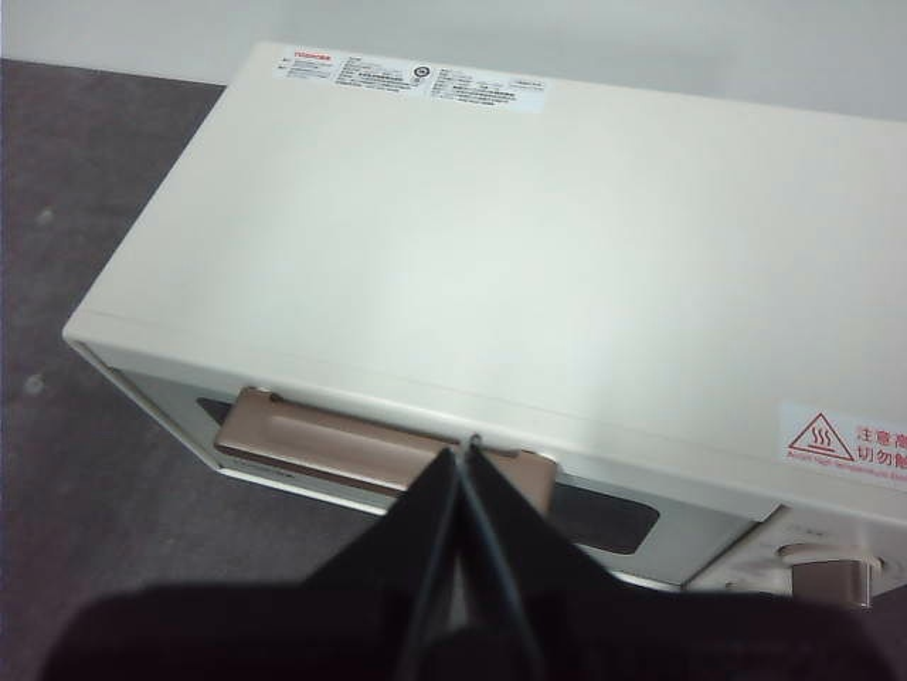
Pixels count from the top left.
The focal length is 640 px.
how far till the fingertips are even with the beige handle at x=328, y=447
100 millimeters

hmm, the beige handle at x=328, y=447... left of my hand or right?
left

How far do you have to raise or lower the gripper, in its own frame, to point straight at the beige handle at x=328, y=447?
down by 56 millimeters

